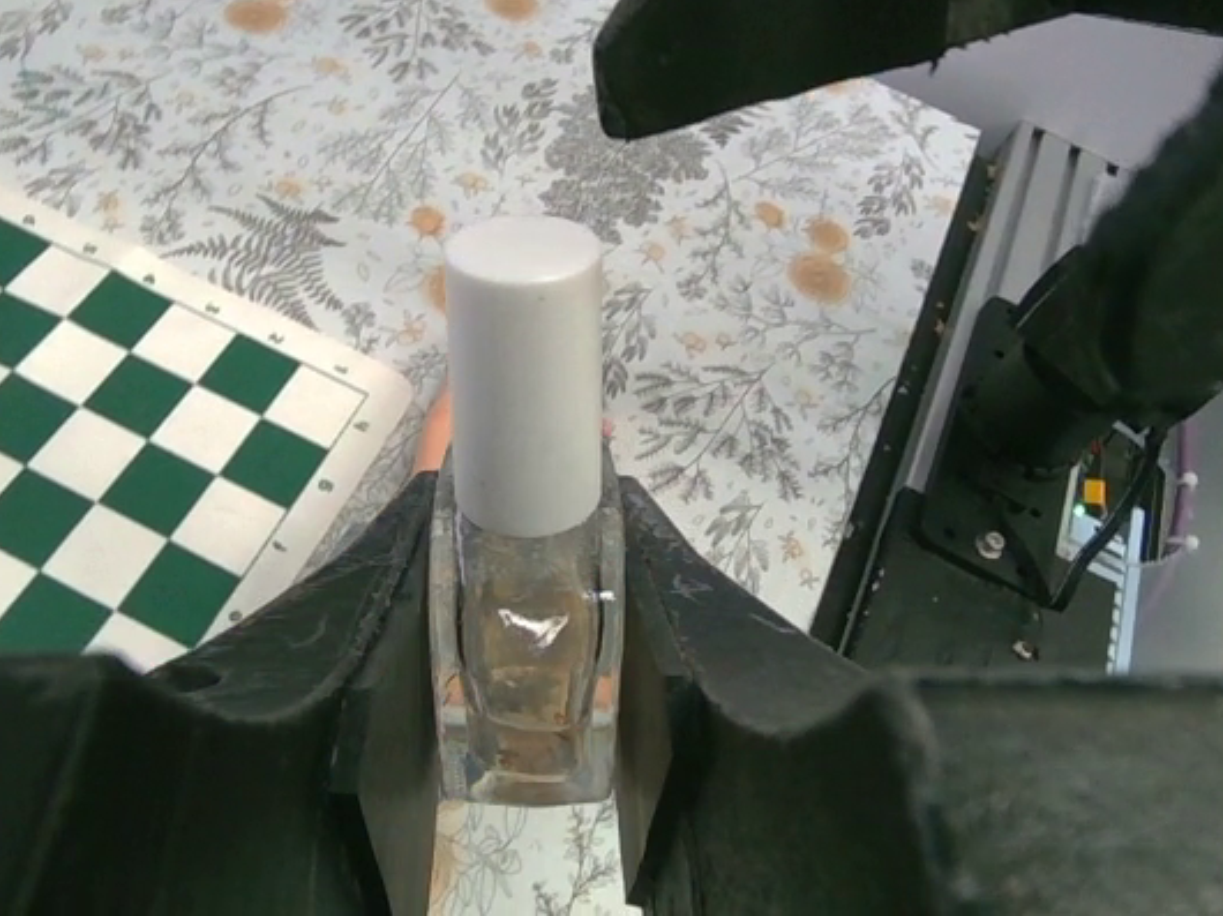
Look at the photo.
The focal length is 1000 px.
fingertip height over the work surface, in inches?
about 11.2 inches
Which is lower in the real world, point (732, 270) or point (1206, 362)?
point (732, 270)
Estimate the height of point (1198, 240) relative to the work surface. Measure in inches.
about 15.0 inches
